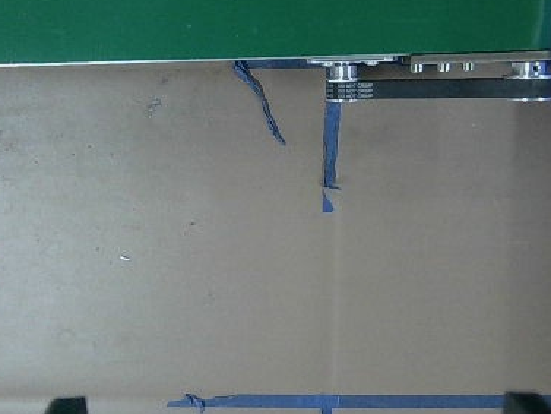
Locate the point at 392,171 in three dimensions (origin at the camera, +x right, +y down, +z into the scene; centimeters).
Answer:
(7.8, -2.4, 45.9)

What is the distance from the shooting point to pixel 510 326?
48.5cm

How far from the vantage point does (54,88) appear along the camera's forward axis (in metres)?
0.441

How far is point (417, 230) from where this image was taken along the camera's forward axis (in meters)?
0.468

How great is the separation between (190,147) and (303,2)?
0.439ft

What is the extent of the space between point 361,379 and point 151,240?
0.178 m

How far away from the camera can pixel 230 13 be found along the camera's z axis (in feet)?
1.196

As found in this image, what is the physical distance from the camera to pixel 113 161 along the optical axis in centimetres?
45.3

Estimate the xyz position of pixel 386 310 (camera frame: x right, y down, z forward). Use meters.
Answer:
(0.077, 0.072, 0.481)

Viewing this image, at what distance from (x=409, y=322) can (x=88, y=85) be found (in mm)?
273

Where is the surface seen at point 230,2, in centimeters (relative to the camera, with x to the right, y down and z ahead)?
(-2.5, -11.1, 36.4)

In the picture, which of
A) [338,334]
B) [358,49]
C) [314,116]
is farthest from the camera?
[338,334]

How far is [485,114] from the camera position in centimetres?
45.2

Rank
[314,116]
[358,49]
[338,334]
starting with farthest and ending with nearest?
[338,334] > [314,116] > [358,49]

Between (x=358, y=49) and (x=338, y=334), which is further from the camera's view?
(x=338, y=334)

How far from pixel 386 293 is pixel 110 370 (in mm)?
202

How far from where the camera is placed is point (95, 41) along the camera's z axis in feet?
1.197

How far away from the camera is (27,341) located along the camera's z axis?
480 mm

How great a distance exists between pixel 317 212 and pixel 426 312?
0.339ft

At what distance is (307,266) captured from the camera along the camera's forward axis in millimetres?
473

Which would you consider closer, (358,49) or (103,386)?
(358,49)

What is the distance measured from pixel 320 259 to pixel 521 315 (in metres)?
0.144
